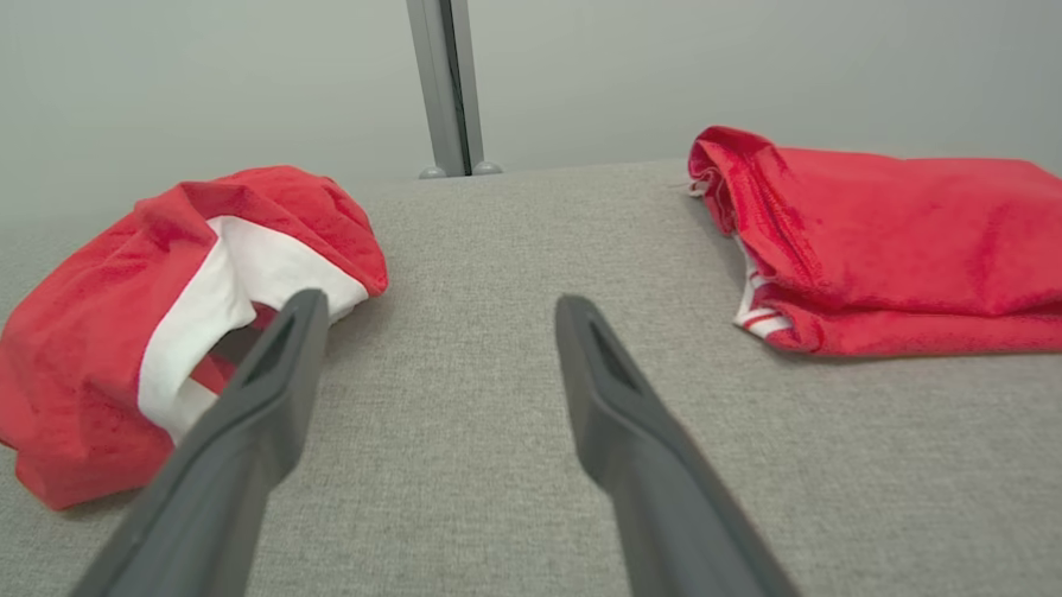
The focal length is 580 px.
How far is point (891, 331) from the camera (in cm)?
23.3
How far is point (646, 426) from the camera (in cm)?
7.7
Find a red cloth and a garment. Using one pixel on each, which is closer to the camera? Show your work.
Red cloth: at (917, 255), depth ~ 25.1 cm
Garment: at (105, 382), depth ~ 19.8 cm
Comparison: 19.8 < 25.1
Answer: garment
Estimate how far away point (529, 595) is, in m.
0.180
